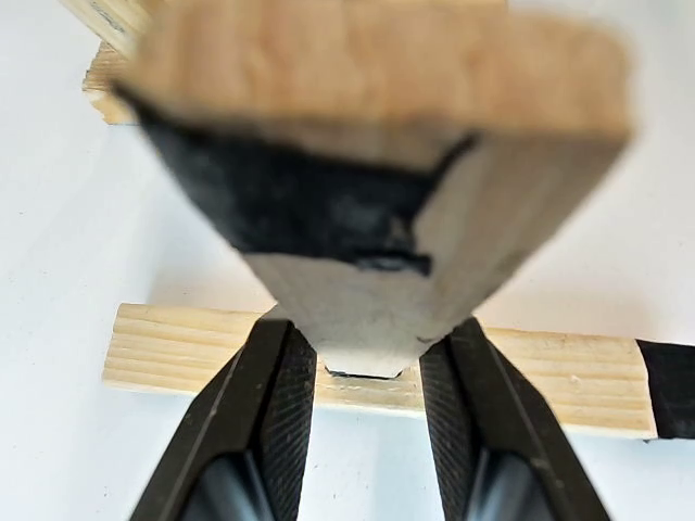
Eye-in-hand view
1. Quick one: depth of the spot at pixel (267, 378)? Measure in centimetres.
6.2
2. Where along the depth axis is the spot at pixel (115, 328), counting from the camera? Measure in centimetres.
13.4
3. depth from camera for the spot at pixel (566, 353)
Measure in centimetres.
11.5
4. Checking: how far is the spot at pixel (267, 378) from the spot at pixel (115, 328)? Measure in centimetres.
10.8
